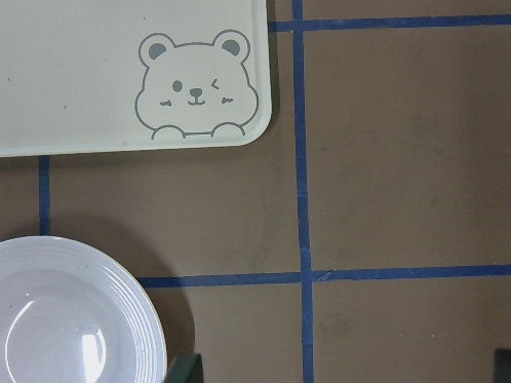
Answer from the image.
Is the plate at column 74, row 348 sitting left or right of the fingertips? left
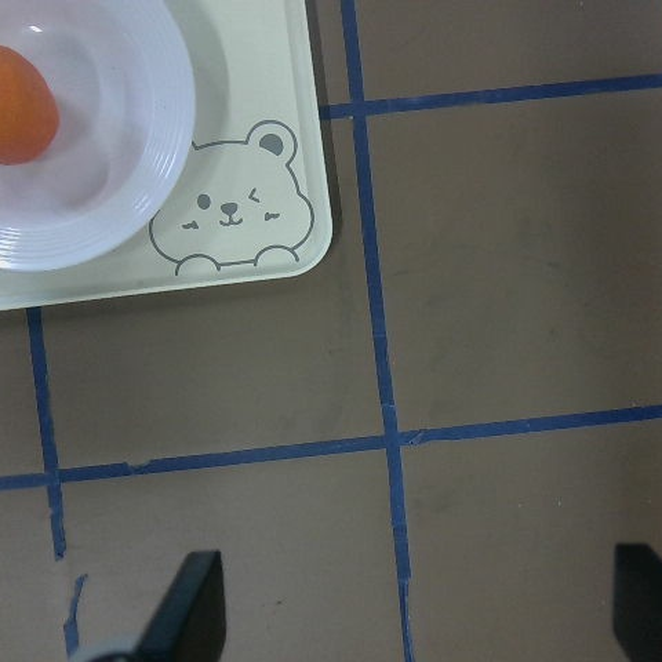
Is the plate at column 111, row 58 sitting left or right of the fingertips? left
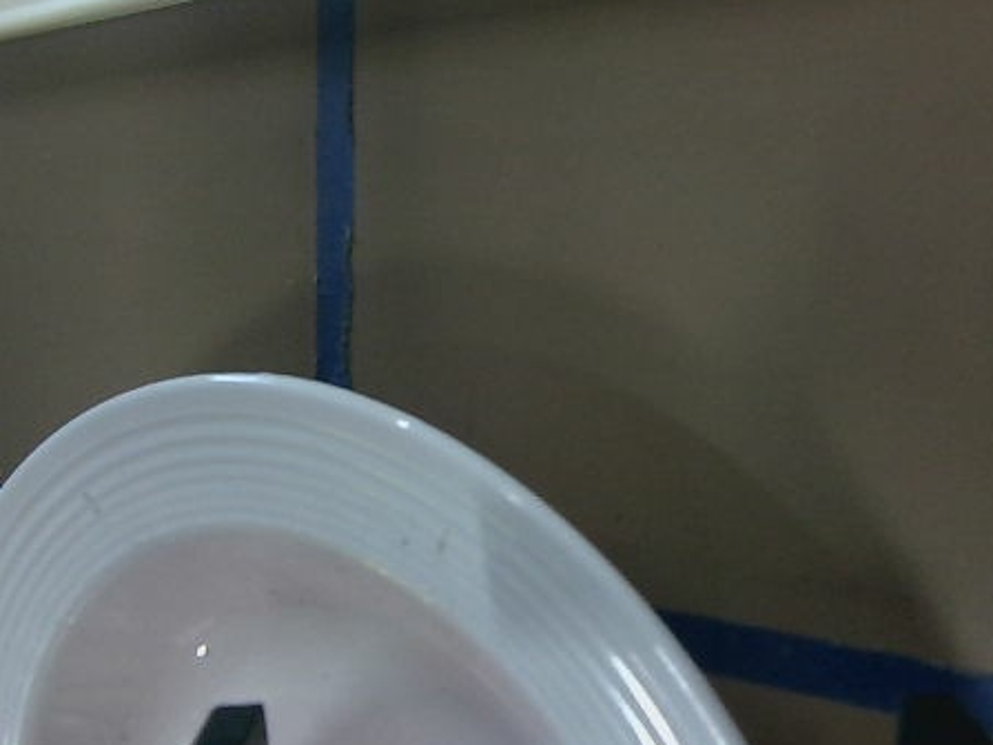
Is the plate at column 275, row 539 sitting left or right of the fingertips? left
